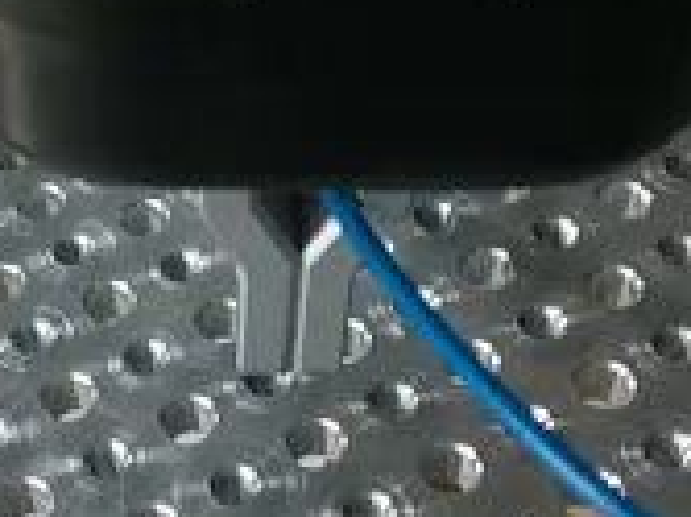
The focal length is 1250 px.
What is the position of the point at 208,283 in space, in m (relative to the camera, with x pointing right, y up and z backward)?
(-0.023, -0.004, -0.211)

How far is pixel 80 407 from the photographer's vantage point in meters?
0.195

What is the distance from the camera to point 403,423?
0.193m

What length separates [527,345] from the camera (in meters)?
0.203

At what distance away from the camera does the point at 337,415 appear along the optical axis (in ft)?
0.634

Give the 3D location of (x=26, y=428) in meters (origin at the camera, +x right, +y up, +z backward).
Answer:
(-0.050, -0.027, -0.192)

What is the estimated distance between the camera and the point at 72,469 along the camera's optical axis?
0.613 ft

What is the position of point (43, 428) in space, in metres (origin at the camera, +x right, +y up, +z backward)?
(-0.047, -0.026, -0.192)

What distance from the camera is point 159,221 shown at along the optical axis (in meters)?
0.222

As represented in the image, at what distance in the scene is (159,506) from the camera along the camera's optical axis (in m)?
0.183

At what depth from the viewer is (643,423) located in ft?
0.634

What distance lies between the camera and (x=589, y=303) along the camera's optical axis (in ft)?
0.683
